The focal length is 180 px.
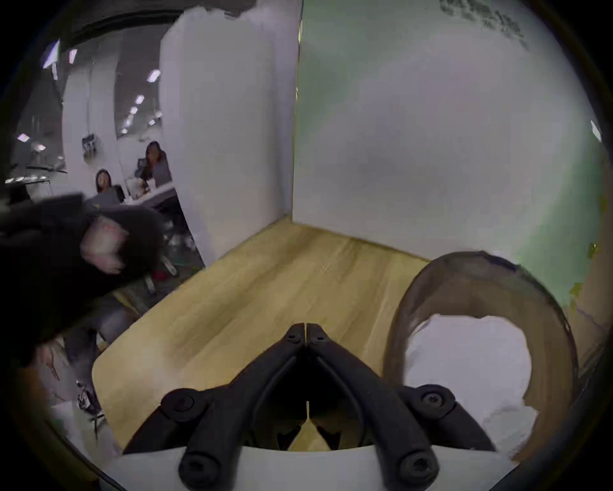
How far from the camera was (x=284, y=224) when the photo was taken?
0.57 meters

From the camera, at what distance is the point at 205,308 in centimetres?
30.8

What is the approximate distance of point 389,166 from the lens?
1.213 ft

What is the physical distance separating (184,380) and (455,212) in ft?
2.05

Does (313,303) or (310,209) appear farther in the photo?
(310,209)

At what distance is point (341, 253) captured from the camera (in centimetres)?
44.5

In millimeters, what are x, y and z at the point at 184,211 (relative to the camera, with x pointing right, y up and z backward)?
(-337, 96, -422)

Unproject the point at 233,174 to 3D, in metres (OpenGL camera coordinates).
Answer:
(-0.180, 0.175, -0.402)

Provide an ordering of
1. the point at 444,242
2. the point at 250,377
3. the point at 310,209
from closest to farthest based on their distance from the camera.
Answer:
the point at 250,377
the point at 444,242
the point at 310,209

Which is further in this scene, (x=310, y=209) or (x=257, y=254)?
(x=310, y=209)

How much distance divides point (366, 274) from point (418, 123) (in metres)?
0.36

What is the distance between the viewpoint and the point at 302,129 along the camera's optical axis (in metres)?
0.43

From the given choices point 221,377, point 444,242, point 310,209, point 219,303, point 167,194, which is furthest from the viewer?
point 167,194

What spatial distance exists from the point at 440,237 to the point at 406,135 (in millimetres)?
255

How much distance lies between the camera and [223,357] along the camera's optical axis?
232mm

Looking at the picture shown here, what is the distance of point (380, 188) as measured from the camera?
40.4 cm

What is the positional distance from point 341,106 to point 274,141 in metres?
0.22

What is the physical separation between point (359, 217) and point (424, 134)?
0.27m

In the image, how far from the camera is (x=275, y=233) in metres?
0.53

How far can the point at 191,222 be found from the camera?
42.8 cm

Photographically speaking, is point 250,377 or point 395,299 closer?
point 250,377

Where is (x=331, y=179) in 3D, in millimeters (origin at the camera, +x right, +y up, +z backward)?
(66, 175, -458)

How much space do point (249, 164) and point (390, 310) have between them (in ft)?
1.55
